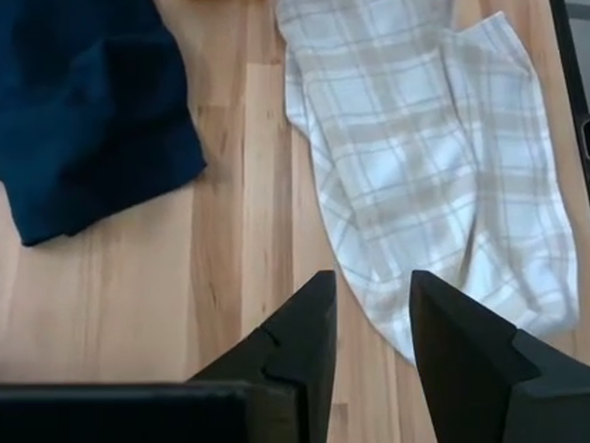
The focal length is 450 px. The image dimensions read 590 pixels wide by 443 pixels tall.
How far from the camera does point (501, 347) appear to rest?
0.216 feet

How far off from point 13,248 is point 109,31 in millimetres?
208

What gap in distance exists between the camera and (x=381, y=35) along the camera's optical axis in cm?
45.1

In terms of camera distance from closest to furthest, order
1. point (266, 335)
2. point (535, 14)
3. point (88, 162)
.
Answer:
point (266, 335) → point (88, 162) → point (535, 14)

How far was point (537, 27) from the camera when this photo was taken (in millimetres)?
503

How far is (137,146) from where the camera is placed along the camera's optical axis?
409 millimetres

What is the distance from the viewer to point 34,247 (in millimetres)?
392

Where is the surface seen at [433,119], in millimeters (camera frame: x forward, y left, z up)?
(436, -138, 102)

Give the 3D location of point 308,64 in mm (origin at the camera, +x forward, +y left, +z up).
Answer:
(423, -13, 147)

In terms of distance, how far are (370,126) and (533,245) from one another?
0.199 m

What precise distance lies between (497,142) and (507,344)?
43.2cm

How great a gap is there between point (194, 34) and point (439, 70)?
25.0cm

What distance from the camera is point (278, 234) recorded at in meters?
0.414

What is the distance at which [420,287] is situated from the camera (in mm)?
94

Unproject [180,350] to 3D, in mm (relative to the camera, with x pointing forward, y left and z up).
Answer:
(382, 93, -106)

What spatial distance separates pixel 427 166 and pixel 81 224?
304 mm

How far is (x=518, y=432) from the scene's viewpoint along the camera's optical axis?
0.055 m

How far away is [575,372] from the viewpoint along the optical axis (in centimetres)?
5.8

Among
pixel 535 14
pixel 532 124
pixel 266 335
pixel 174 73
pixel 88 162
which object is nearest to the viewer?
pixel 266 335

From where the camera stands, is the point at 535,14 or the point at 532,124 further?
the point at 535,14

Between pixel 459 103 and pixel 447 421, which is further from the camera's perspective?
pixel 459 103

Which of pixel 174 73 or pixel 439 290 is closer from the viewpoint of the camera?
pixel 439 290

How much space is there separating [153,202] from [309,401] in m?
0.369
